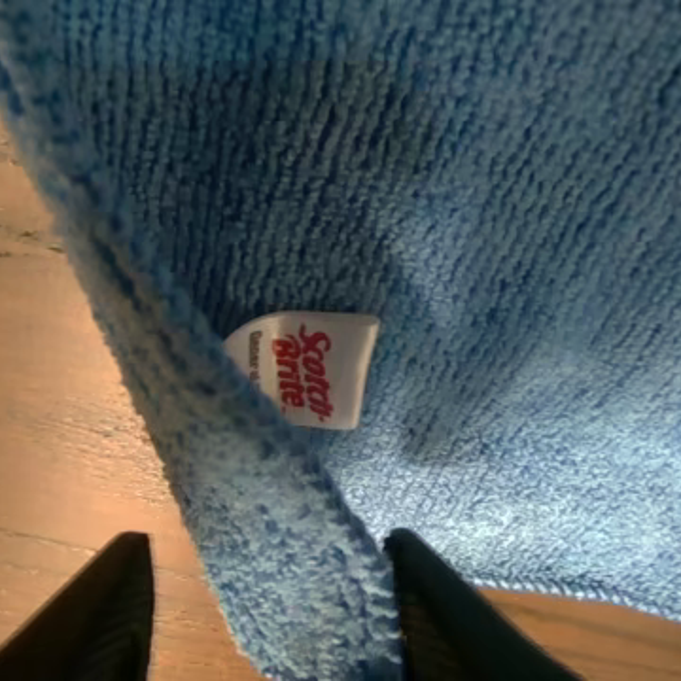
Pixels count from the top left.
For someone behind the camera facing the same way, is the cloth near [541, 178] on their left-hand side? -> No
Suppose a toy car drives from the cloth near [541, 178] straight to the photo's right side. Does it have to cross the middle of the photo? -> No
